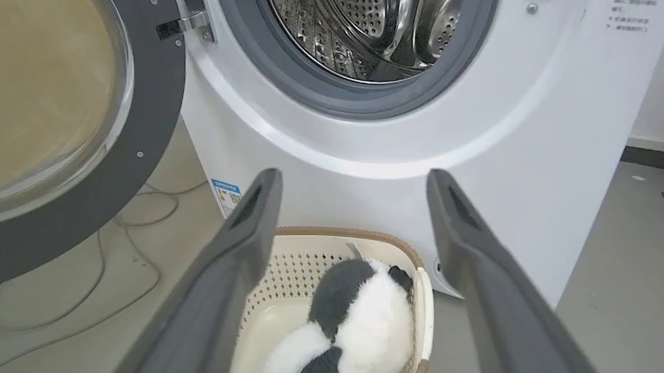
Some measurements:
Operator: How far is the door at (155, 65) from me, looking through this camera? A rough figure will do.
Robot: Around 47 cm.
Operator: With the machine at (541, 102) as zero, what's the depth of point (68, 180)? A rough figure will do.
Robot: I'd say 11 cm.
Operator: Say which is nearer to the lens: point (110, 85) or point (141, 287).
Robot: Point (110, 85) is closest.
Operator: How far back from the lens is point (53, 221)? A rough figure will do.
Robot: Roughly 44 cm.
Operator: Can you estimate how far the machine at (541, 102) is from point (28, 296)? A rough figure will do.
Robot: About 94 cm.
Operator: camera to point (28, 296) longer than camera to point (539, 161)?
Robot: Yep
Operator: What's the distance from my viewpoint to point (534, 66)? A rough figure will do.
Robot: The camera is 33 cm from point (534, 66).
